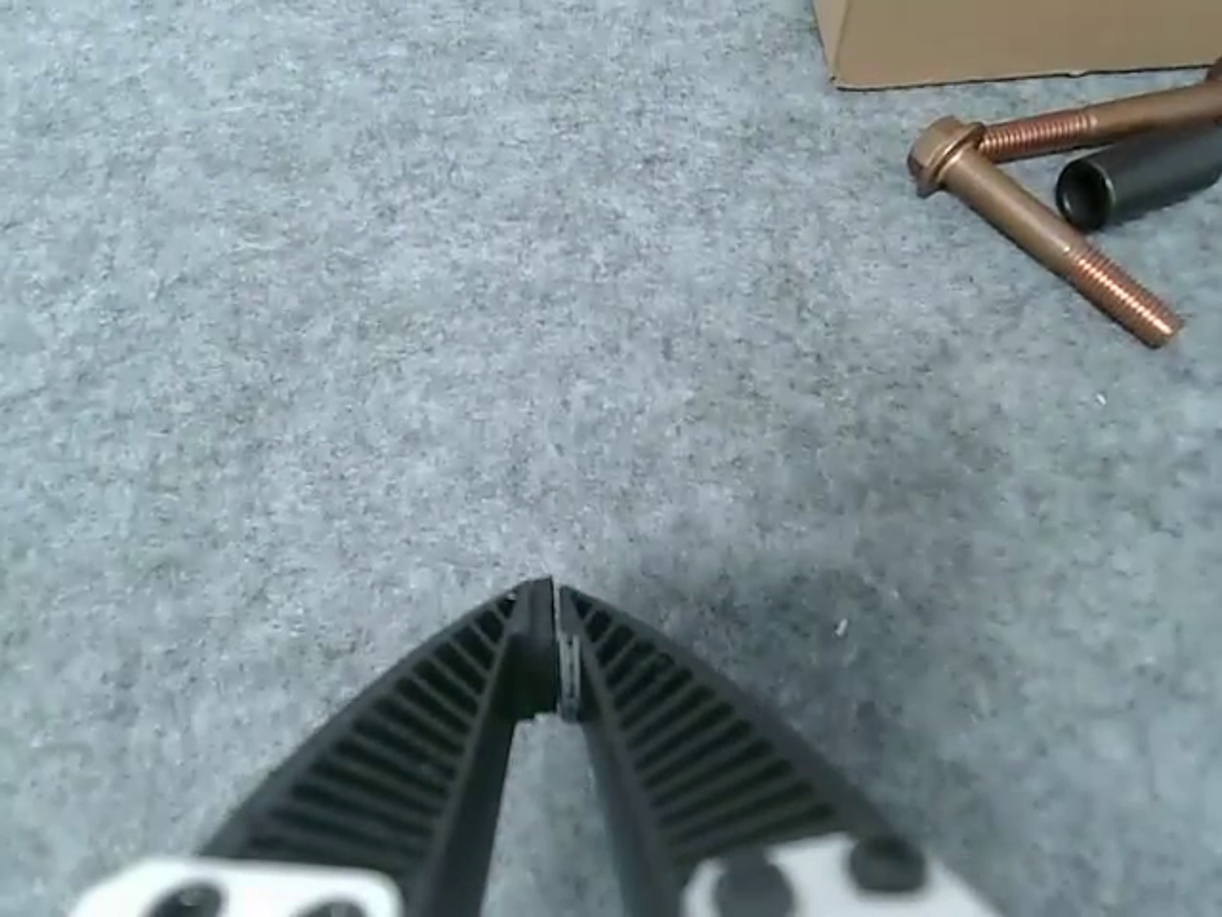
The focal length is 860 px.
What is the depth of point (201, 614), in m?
0.179
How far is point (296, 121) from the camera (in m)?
0.244
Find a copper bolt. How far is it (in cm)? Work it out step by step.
Position in the image: (948, 161)
Edges: (924, 132), (1119, 324)
Span in pixels = sqrt((1119 - 924)**2 + (324 - 132)**2) = 274 px
True span ~ 6.5 cm
Distance from the camera = focal length * true span / span in pixels = 860 * 6.5 / 274 = 20.4 cm
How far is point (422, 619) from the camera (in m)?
0.176
